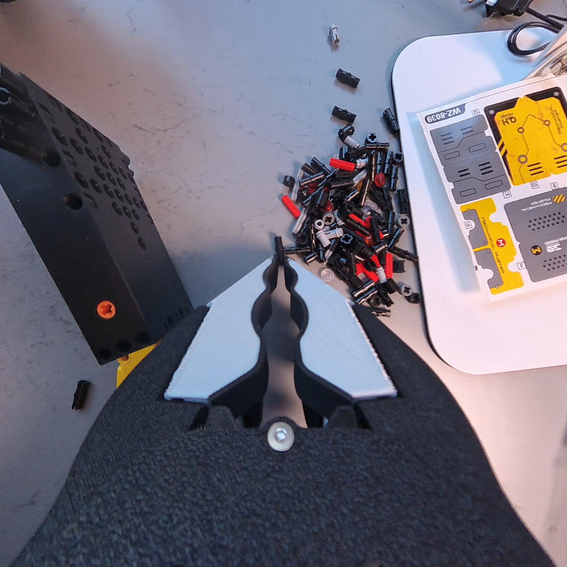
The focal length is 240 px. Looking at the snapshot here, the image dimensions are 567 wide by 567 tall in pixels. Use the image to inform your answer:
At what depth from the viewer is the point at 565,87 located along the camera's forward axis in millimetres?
152

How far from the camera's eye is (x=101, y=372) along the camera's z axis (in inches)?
5.81

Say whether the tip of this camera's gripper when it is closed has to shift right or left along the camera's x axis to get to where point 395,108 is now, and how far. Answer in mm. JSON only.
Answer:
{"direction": "right", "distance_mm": 77}

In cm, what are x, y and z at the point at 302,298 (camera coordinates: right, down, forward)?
(0.8, 0.6, 10.0)

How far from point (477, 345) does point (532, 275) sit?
0.170ft

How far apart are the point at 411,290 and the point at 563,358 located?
10.5cm

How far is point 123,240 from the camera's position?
10.3cm

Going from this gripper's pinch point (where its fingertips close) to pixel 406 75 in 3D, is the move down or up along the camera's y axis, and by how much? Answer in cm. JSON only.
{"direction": "up", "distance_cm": 12.6}

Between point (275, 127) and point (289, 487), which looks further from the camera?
point (275, 127)

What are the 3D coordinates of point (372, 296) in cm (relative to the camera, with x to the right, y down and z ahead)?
(5.6, 0.8, 15.1)

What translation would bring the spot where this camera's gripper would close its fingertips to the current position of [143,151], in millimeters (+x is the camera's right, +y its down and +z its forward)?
(-93, -73, 4)

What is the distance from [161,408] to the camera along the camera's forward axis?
0.061 m

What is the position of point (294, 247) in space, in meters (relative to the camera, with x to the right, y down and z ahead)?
(0.007, -0.023, 0.152)

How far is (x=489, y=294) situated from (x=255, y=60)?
0.706 feet

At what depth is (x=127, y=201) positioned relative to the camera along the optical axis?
0.119 meters

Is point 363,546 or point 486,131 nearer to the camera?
point 363,546

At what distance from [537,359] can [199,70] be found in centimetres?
29.1

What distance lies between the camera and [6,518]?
0.460 feet

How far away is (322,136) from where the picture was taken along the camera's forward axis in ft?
0.527

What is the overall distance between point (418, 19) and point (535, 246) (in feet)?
0.571

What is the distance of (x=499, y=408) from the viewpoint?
0.152 meters

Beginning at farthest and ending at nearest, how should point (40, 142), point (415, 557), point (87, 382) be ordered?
1. point (87, 382)
2. point (40, 142)
3. point (415, 557)

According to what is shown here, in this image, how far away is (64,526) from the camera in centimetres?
4.3

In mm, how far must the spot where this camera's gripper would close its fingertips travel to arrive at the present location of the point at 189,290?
63

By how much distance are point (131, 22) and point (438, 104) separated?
8.45 inches

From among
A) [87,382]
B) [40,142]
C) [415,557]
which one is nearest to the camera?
[415,557]

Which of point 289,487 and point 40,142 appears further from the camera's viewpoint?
point 40,142
